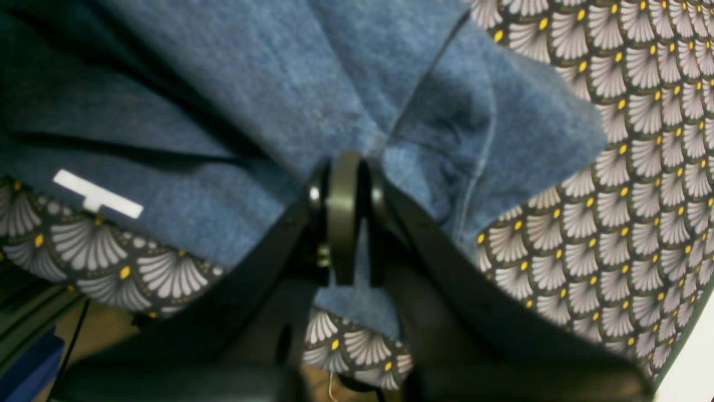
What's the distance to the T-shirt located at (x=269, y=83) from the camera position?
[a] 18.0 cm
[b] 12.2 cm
[b]
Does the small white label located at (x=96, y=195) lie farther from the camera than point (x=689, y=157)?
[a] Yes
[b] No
[b]
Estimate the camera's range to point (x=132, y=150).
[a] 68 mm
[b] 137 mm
[b]
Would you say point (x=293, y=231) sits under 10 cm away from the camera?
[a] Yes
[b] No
[a]
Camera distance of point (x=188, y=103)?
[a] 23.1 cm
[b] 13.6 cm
[b]
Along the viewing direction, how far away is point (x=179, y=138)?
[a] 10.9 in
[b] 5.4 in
[b]
